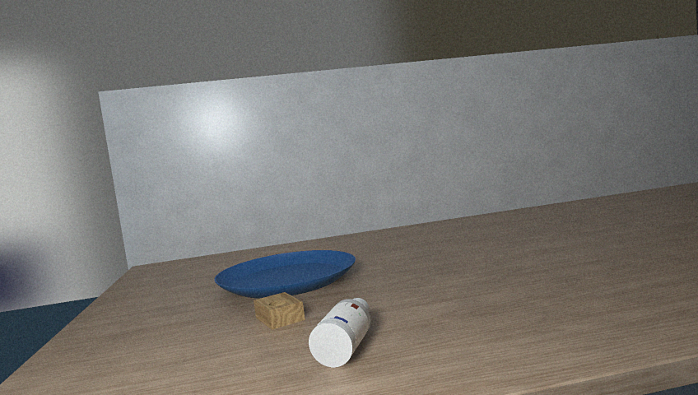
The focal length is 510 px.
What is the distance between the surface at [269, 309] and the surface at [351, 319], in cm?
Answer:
17 centimeters
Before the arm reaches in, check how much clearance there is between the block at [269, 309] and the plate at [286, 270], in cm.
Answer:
3 centimeters
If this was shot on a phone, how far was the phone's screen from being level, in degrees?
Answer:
84°
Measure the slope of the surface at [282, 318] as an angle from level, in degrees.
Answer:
90°
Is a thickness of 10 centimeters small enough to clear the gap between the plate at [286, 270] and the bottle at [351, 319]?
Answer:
yep
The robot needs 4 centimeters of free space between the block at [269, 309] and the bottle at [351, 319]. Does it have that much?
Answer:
yep
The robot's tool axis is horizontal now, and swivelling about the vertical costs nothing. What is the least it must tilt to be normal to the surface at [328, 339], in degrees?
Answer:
0°
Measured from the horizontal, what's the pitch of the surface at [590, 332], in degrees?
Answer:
0°
